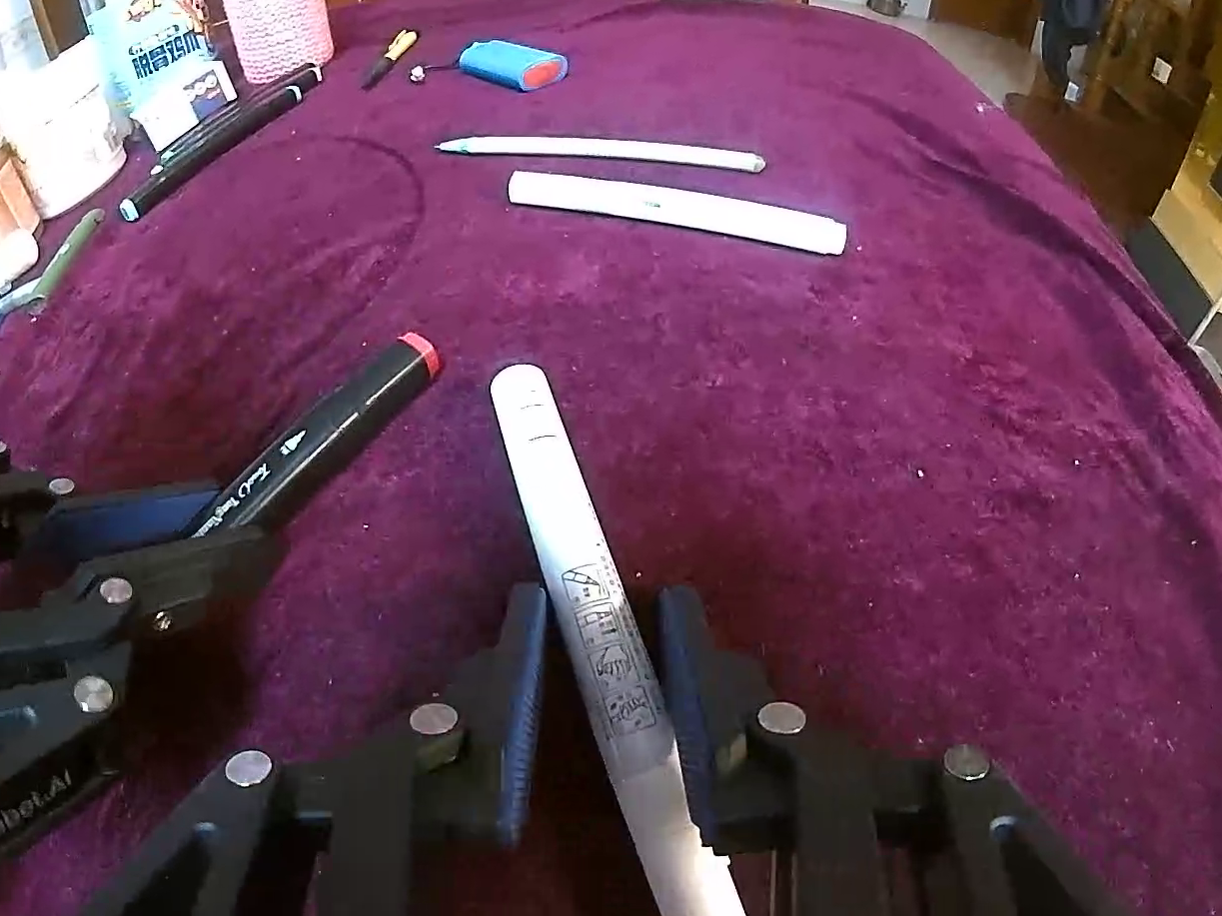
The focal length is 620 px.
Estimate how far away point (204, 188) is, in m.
0.274
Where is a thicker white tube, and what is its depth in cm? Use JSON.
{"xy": [690, 881], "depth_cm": 8.7}
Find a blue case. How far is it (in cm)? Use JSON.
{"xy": [513, 65], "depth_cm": 30.6}
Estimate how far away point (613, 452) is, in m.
0.157
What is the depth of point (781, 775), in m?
0.069
